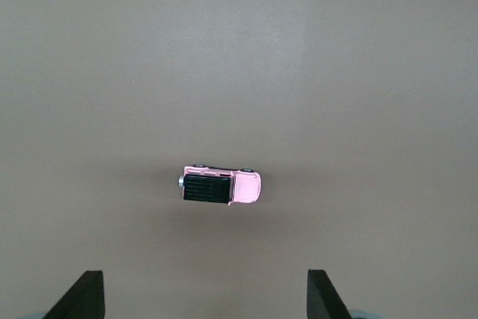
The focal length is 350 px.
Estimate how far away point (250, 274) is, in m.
0.604
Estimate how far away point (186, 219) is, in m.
0.592
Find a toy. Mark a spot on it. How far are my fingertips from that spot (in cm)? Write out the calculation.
Where the fingertips would meet: pixel (206, 277), depth ≈ 16.4 cm
Toy: pixel (204, 183), depth ≈ 52.9 cm
Forward = object depth - fingertip depth = 52.9 - 16.4 = 36.5 cm
Right of the fingertips ≈ -2.6 cm
Down from the fingertips ≈ -0.6 cm
Straight-line distance = sqrt(forward^2 + right^2 + down^2) = sqrt(36.5^2 + (-2.6)^2 + (-0.6)^2) = 36.6 cm
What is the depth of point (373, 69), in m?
0.551
